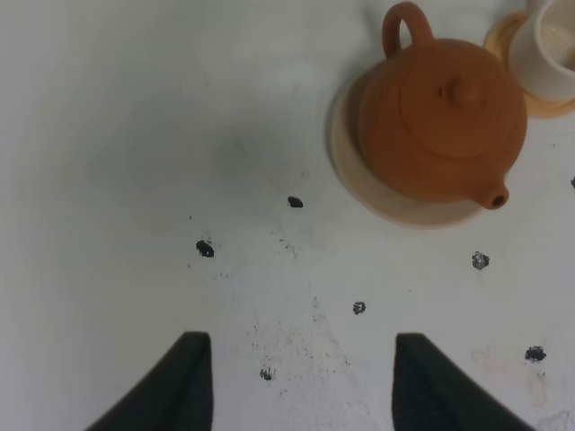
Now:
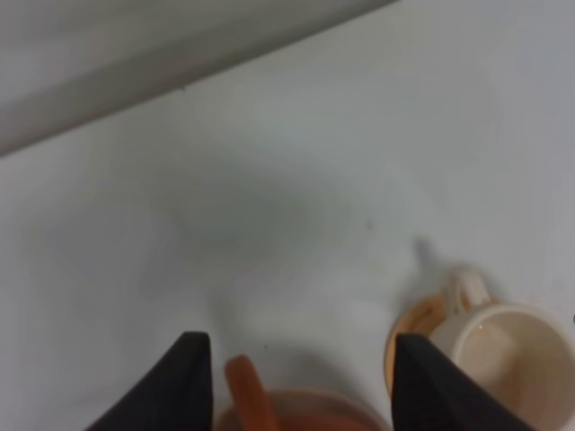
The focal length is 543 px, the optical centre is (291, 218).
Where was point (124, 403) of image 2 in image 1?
on the gripper
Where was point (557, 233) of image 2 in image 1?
out of view
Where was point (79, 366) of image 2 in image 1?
[279, 51]
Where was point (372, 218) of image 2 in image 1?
out of view
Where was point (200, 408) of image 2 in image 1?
on the gripper
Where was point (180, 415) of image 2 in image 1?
on the gripper
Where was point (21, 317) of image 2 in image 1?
[240, 18]
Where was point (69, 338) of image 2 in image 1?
[272, 34]
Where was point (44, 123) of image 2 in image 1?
out of view
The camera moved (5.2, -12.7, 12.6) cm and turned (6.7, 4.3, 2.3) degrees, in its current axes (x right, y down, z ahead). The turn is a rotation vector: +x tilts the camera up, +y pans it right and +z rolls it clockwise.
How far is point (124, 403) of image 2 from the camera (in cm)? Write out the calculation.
In image 1: it moves with the camera, so can't triangulate
Estimated depth ≈ 9.1 cm
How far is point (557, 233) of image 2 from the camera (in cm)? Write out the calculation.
In image 1: out of view, so can't triangulate
Estimated depth ≈ 28.7 cm
